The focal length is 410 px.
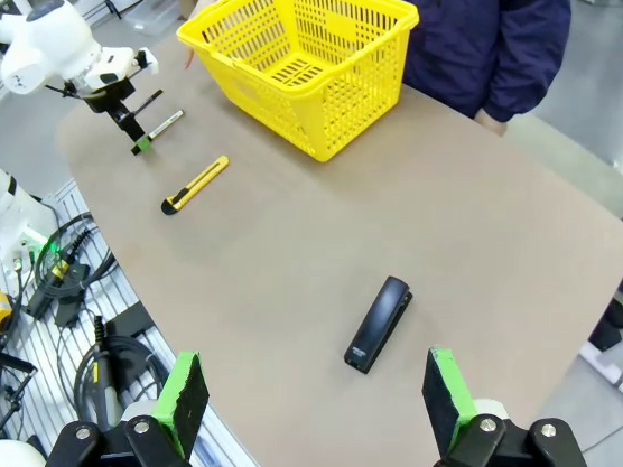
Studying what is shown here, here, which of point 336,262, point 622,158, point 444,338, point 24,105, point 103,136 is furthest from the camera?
point 24,105

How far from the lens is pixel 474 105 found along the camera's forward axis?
0.72 metres

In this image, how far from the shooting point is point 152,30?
114.49 inches

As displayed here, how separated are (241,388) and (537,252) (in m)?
0.44

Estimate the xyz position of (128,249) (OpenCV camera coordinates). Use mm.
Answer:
(-314, 27, 650)

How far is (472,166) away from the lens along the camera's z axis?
594 millimetres

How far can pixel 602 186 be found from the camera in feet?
4.99

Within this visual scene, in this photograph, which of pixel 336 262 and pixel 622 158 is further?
pixel 622 158

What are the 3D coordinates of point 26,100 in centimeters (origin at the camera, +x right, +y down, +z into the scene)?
(-263.1, -123.2, 296.1)

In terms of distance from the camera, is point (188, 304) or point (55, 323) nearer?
point (188, 304)

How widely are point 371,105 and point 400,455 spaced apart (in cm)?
50.4

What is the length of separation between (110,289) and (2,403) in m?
0.41

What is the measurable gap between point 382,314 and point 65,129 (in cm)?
91.6

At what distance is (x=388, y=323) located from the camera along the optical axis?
459 mm

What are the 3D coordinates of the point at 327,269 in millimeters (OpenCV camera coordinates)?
(22, 49, 558)

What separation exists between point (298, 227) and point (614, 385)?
1309 millimetres

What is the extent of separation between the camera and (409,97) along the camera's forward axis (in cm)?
69.1

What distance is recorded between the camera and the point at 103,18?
11.307 ft

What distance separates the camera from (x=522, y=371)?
0.43m

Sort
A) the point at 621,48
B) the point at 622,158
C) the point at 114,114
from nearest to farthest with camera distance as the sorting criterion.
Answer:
1. the point at 114,114
2. the point at 622,158
3. the point at 621,48

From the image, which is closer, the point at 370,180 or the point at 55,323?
the point at 370,180

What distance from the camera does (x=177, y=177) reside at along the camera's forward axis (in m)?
0.71

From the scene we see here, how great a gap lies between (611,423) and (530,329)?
1.12 meters
